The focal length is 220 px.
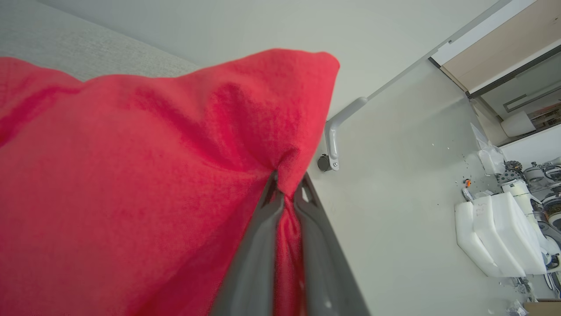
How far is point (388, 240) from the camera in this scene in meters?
0.675
